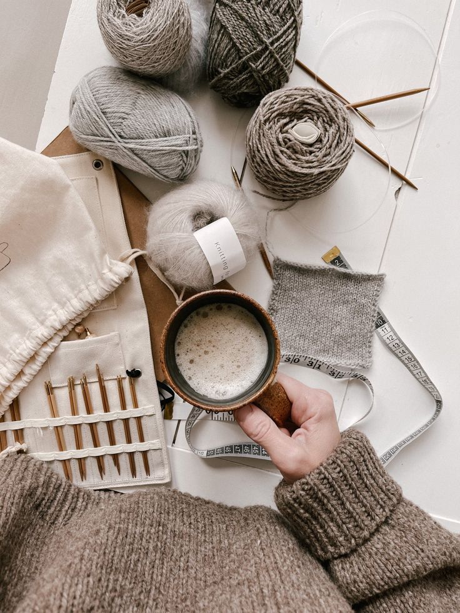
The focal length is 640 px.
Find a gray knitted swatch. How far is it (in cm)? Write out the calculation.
Location: (325, 312)
Opposite edges: (273, 282), (370, 339)
Apparent size = √((370 − 273)² + (339 − 282)²) = 113 px
Actual size ≈ 11.3 cm
Distance = focal length × actual size ÷ apparent size = 640 × 11.3 ÷ 113 = 64.0 cm
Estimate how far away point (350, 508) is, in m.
0.536
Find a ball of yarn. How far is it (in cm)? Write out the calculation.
Location: (135, 124)
Opposite edges: (74, 90), (198, 160)
Apparent size = √((198 − 74)² + (160 − 90)²) = 142 px
Actual size ≈ 12.9 cm
Distance = focal length × actual size ÷ apparent size = 640 × 12.9 ÷ 142 = 58.1 cm
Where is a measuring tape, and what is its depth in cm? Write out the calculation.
Location: (331, 372)
Opposite edges: (189, 443), (412, 353)
Apparent size = √((412 − 189)² + (443 − 353)²) = 240 px
Actual size ≈ 23.8 cm
Distance = focal length × actual size ÷ apparent size = 640 × 23.8 ÷ 240 = 63.5 cm
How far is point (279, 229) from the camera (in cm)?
64.5
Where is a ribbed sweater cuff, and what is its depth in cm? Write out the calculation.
Location: (340, 498)
Opposite edges: (302, 538), (377, 457)
Apparent size = √((377 − 302)² + (538 − 457)²) = 110 px
Actual size ≈ 9.2 cm
Distance = focal length × actual size ÷ apparent size = 640 × 9.2 ÷ 110 = 53.5 cm
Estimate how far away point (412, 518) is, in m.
0.537
